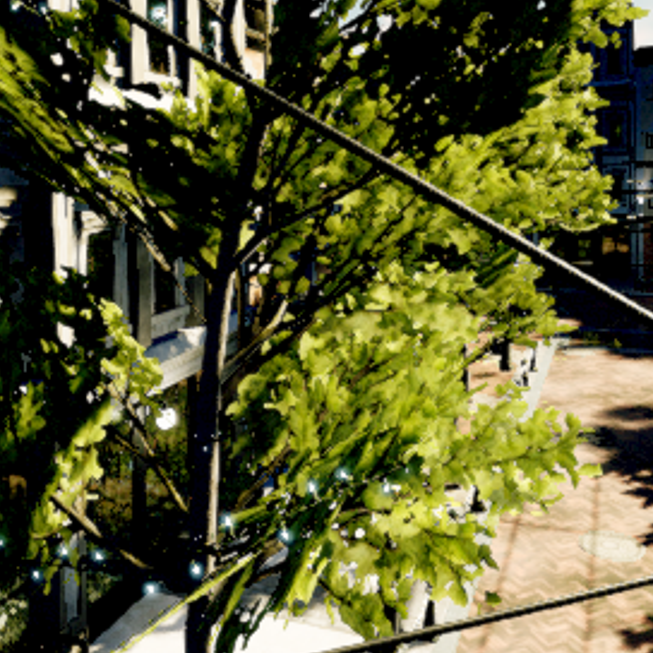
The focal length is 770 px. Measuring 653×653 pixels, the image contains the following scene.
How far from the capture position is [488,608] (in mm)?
12276

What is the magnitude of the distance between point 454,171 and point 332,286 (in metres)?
1.63

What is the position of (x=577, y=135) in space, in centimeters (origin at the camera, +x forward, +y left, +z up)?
(2207, -736, 572)

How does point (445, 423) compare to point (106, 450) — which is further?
point (106, 450)

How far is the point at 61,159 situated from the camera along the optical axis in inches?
204

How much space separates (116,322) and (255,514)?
444 centimetres

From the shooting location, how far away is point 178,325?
12.8 m

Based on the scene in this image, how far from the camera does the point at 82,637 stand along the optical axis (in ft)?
35.8

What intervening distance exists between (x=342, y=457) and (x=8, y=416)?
2.39 meters

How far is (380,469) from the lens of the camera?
16.5 feet

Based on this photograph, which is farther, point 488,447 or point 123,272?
point 123,272

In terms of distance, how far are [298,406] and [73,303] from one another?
9.42ft

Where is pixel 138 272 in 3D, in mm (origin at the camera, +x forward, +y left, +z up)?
(11260, 2780, 871)

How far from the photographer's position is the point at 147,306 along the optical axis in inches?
456

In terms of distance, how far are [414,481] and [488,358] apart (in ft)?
70.0

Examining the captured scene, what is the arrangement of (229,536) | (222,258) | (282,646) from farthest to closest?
(282,646) → (222,258) → (229,536)

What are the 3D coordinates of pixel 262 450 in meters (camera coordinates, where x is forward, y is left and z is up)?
(8.12, 0.66, -1.16)

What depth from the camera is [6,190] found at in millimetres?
9036

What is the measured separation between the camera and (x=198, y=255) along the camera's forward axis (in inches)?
253

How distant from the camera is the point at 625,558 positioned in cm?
1359

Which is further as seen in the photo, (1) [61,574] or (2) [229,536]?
(1) [61,574]

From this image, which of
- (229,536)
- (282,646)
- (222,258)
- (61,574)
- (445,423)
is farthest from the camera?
(282,646)

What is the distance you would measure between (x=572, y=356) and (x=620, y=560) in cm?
1357
